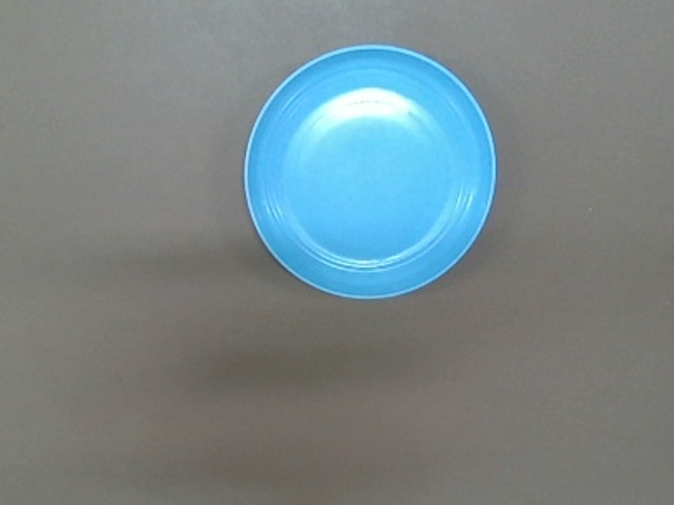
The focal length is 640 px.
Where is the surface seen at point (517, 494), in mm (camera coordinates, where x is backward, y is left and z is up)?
(-603, -173, -232)

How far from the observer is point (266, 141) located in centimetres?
51.0

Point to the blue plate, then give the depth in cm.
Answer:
[370, 172], 52.9 cm

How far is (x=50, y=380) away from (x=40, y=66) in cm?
26.7

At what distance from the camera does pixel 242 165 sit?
52.8 cm

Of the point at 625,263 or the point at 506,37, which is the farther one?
the point at 625,263

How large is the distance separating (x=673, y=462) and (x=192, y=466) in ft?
1.494

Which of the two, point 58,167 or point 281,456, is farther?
point 281,456

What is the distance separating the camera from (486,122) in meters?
0.503

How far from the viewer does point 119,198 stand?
0.528 m

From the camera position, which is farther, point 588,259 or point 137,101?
point 588,259

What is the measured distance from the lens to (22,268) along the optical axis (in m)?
0.535

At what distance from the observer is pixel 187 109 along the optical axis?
51.7 centimetres

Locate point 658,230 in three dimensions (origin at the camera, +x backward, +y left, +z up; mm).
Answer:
(-559, -272, 18)

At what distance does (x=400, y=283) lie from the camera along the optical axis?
1.759 ft

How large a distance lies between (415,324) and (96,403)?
0.297 meters

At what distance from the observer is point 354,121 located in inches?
20.46

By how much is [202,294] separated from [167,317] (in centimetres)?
3.8
